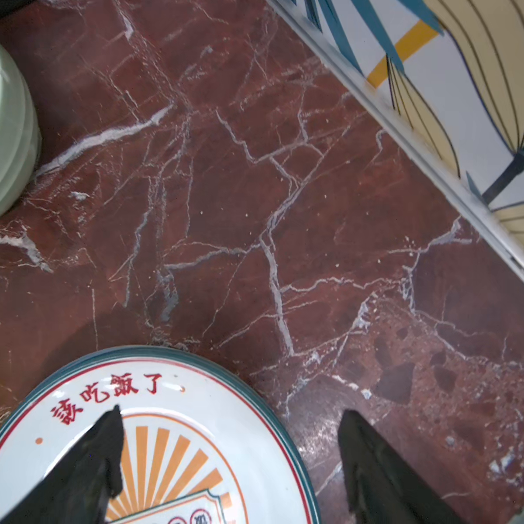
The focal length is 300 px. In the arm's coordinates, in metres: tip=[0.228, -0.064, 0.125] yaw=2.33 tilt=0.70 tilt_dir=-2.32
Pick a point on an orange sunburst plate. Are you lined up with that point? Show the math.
Orange sunburst plate: pixel (175, 449)
Where the gripper would land, going straight down: (232, 382)
Offset right in the image ≈ -0.035 m
Offset up in the image ≈ -0.040 m
Image right, in the arm's axes = (cos(yaw), sin(yaw)) = (cos(2.33), sin(2.33)) = (-0.688, 0.725)
Image up, in the arm's axes = (-sin(yaw), cos(yaw)) = (-0.725, -0.688)
Move = offset right · image right + offset up · image up = -0.035 · (-0.688, 0.725) + (-0.040) · (-0.725, -0.688) = (0.053, 0.002) m
Target = tip + move = (0.228, -0.064) + (0.053, 0.002) = (0.281, -0.062) m
Length of the move = √(0.053² + 0.002²) = 0.053 m
Lined up (within 0.02 m)? 0.053 ≥ 0.02, so no
